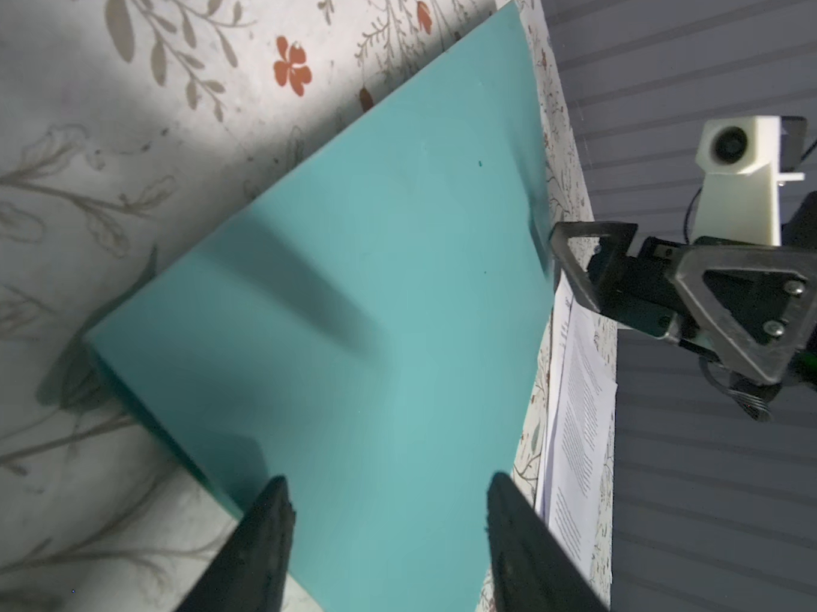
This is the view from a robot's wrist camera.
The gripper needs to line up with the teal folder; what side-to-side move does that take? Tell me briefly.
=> 0.7 inches to the left, more or less.
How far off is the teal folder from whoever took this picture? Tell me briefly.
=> Looks like 4.8 inches.
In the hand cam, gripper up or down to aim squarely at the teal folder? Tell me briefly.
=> Looks like up.
